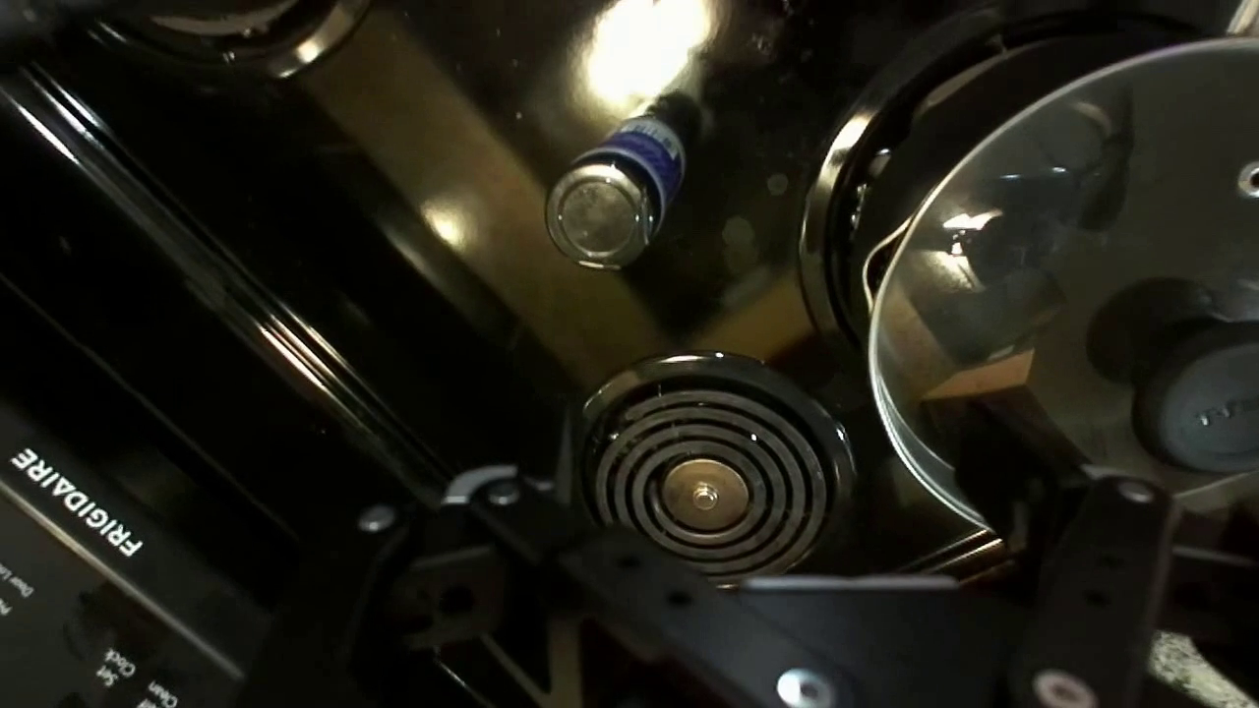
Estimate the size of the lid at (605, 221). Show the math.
True span: about 4.1 cm
Endpoints: (558, 182), (641, 251)
Span in the image = sqrt((641 - 558)^2 + (251 - 182)^2) = 108 px
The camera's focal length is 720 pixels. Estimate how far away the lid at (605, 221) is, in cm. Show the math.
Depth = focal length * true span / span in the image = 720 * 4.1 / 108 = 27.3 cm
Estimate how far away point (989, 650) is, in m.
0.076
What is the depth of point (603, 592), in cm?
8.3
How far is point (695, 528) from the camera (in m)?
0.461
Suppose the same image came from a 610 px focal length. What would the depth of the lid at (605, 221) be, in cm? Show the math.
Depth = focal length * true span / span in the image = 610 * 4.1 / 108 = 23.2 cm
